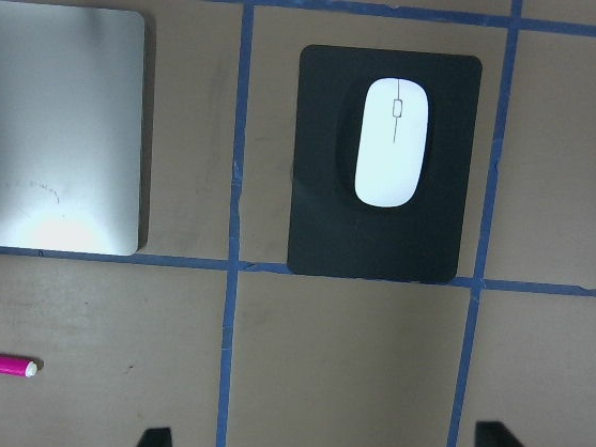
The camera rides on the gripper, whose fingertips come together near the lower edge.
Operator: How far must the end effector move forward until its tips are level with the white mouse? (Unit: centimeters) Return JSON.
Robot: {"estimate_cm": 28.9}
Operator: how much do we shift the wrist sideways to center the fingers on the white mouse
(Unit: centimeters) Return JSON. Count left as positive.
Robot: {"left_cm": -8.6}
Operator: Up or down in my own frame, to aim at the white mouse? Return JSON.
Robot: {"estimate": "up"}
